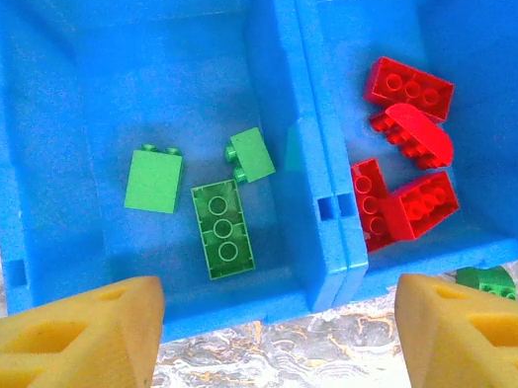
**Question:** bigger irl: the green lego at x=215, y=200 or the green brick at x=246, y=150?
**Answer:** green lego

**Question:** Quick one: in the image, is the blue tray at x=128, y=32 right of the green brick at x=246, y=150 or left of it?
**Answer:** left

**Question:** In camera-relative terms, what left/right, up/down and forward/back movement carries the green lego at x=215, y=200 to the position of the green brick at x=246, y=150? Give it in millimeters. Count left and down and forward as positive.
**Answer:** (-22, -34, -14)

**Question:** To get the green brick at x=246, y=150 to the blue tray at x=128, y=32, which way does it have to go in the frame: down or up?
**Answer:** up

